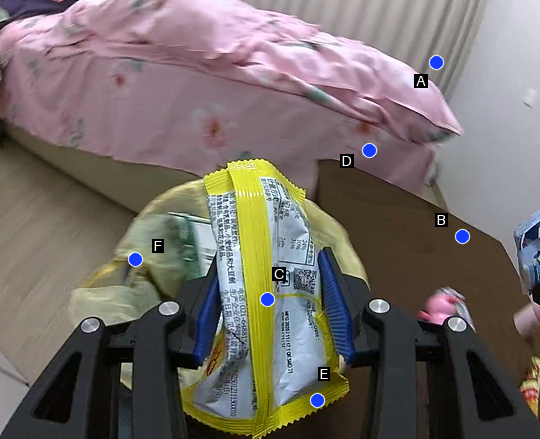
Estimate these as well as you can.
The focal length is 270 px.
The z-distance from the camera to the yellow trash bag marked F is 23.7 centimeters.
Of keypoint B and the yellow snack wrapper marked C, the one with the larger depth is keypoint B.
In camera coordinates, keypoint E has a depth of 9.4 centimeters.
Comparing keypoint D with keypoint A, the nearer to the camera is keypoint D.
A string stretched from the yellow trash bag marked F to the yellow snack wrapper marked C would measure 19.2 centimeters.
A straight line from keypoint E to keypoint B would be 51.0 centimeters long.
